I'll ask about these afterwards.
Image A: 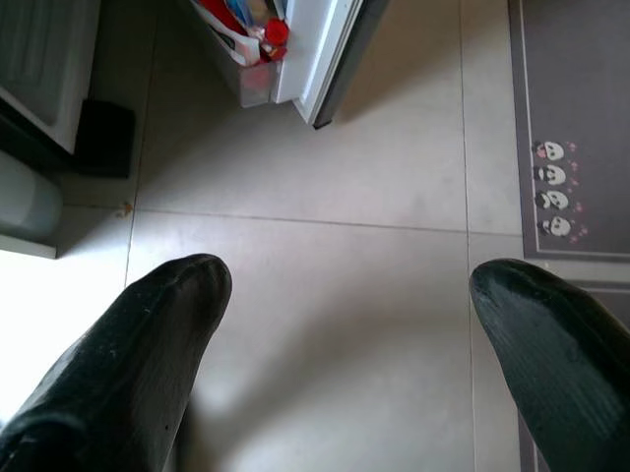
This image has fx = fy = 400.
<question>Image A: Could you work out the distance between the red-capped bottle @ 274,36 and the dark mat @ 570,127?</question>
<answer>67.1 cm.</answer>
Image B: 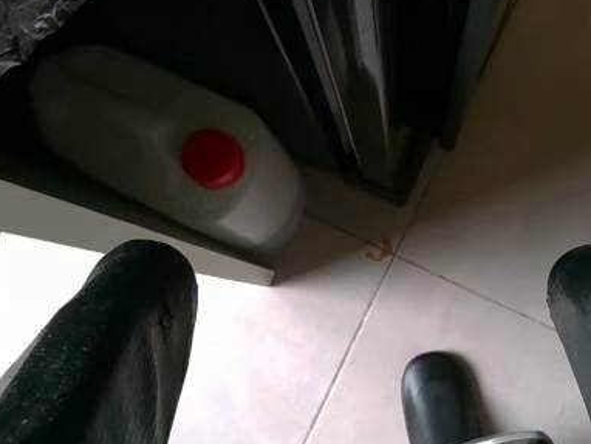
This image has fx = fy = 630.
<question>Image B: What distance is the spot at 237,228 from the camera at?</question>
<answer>50.2 cm.</answer>
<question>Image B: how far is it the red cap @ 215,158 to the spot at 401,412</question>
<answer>34.0 cm.</answer>
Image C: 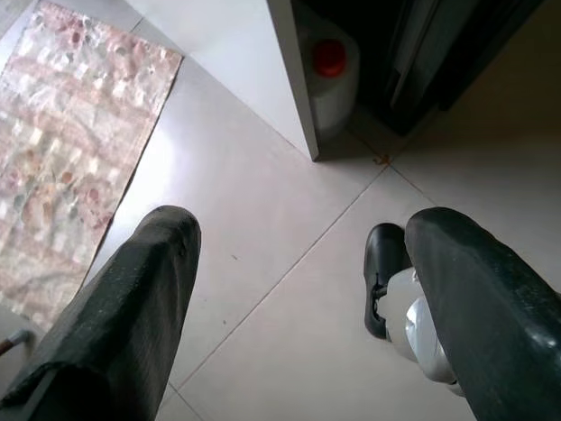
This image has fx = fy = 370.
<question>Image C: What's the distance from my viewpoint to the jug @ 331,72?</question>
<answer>45.4 cm.</answer>
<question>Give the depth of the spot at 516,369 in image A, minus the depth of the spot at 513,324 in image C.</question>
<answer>2.2 cm.</answer>
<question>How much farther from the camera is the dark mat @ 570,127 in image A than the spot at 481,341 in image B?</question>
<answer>18.4 cm.</answer>
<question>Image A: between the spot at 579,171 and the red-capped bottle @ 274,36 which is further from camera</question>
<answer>The spot at 579,171.</answer>
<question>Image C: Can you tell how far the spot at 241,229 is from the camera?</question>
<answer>69.3 cm.</answer>
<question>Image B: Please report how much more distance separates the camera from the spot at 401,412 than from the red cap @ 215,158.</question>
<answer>18.3 cm.</answer>
